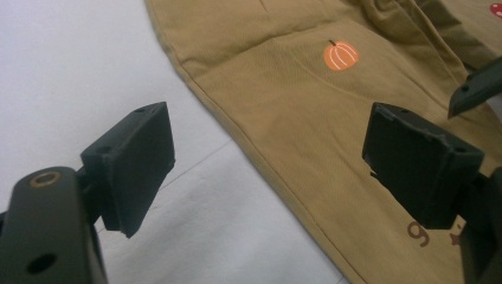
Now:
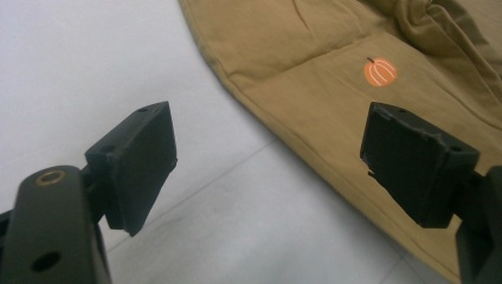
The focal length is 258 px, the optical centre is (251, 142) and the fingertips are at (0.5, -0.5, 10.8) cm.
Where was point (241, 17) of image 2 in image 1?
[199, 4]
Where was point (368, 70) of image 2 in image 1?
[329, 53]
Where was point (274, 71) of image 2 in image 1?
[228, 54]
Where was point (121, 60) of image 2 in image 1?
[93, 59]
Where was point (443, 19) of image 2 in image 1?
[408, 4]
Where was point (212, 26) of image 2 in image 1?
[169, 14]
